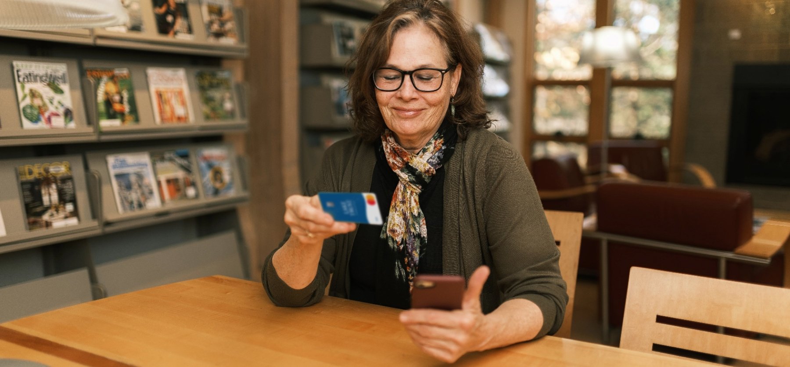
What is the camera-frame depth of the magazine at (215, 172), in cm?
312.9
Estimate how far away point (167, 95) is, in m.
2.842
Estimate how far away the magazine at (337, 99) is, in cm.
392.4
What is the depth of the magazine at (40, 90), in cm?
228.7
